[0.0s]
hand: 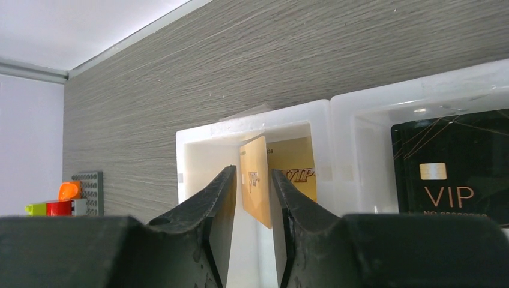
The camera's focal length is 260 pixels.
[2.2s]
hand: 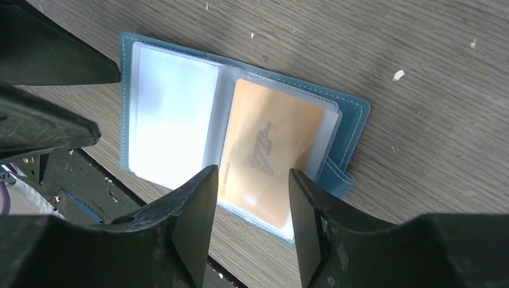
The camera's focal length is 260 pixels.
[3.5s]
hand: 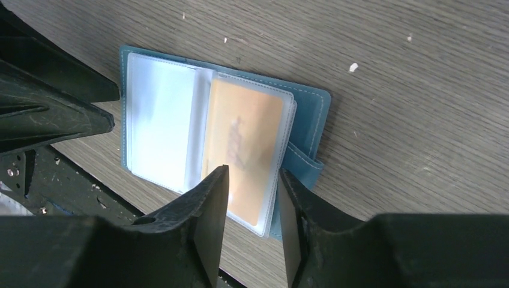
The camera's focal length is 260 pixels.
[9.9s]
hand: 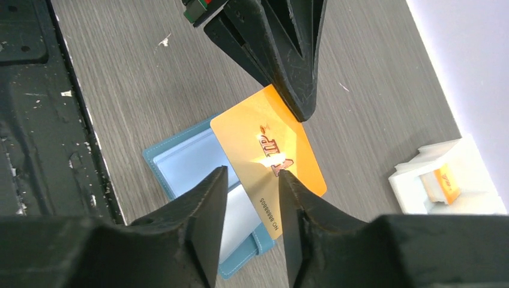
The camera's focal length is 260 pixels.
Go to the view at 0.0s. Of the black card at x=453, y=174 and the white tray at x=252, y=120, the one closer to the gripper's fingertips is the white tray.
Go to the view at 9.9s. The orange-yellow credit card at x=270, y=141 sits 0.022 metres from the gripper's fingertips.
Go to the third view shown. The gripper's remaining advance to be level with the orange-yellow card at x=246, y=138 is 0.022 metres.
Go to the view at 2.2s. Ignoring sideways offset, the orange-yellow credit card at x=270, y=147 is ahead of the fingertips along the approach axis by 0.013 metres.
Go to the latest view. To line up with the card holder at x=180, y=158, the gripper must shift left.
